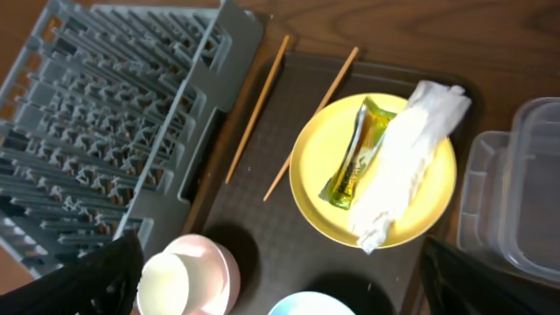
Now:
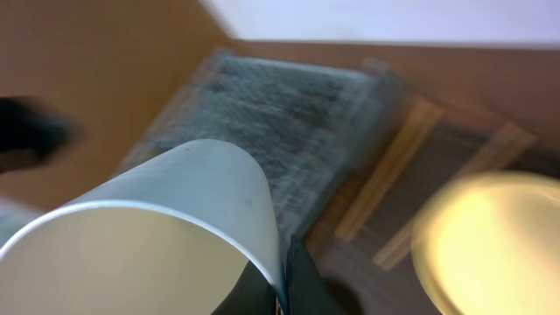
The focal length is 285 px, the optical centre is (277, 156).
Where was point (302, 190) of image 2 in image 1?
[171, 146]
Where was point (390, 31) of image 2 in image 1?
out of view
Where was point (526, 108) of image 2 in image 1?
[358, 27]
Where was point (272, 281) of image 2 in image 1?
on the gripper
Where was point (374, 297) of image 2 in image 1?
[258, 228]
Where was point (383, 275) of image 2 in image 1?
[263, 206]
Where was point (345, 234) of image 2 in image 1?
[225, 178]
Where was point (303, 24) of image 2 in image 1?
out of view
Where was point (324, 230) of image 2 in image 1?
[206, 179]
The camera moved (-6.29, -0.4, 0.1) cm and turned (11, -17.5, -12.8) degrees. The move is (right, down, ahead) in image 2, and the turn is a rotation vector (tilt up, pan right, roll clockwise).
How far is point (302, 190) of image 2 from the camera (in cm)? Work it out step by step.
In image 1: (171, 146)
Lens distortion: small
With the camera's turn undone = (171, 146) rotated by (-11, 17.5, 12.8) degrees = (260, 187)
Disparity in x = 260 − 302 = -42 px
Pixels from centre = 260 − 277 = -17 px
Depth = (focal length × move right − pixels from centre × move ahead) / disparity = (285 × (-6.29) − (-17) × 0.1) / (-42) = (-1792.65 − (-1.7)) / (-42) = -1790.95 / (-42) = 42.6 cm
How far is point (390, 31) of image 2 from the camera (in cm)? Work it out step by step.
In image 1: out of view, so can't triangulate
Depth by eye ≈ 54.6 cm
